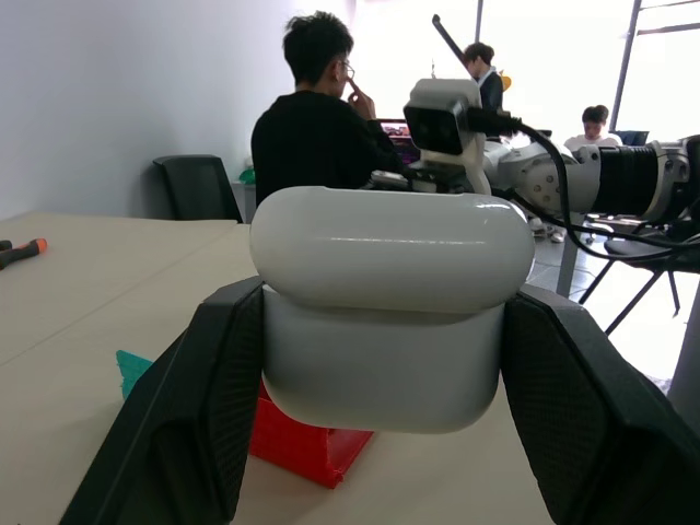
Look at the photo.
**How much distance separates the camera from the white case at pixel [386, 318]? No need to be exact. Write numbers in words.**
Eight centimetres.

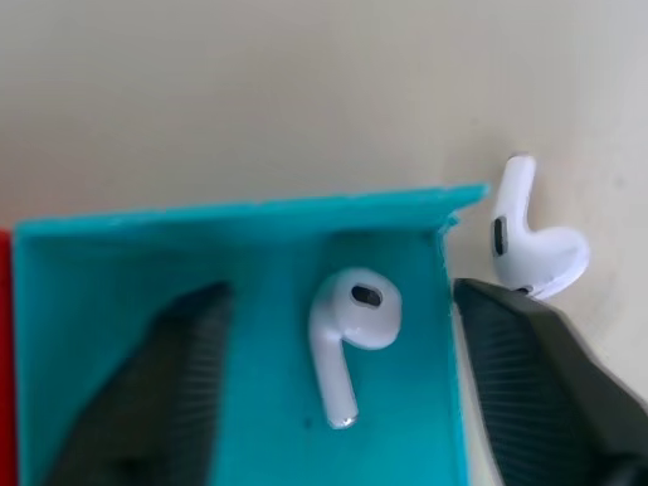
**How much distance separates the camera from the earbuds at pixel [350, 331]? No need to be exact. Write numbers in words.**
Nine centimetres.

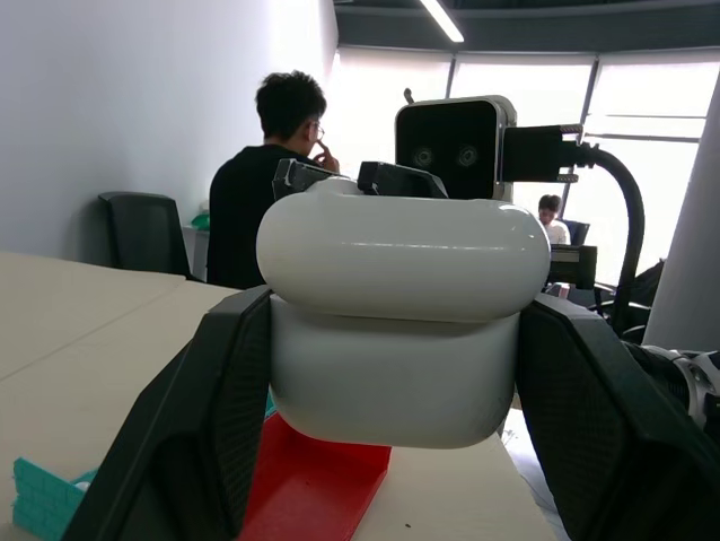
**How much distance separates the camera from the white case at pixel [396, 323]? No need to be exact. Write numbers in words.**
Eight centimetres.

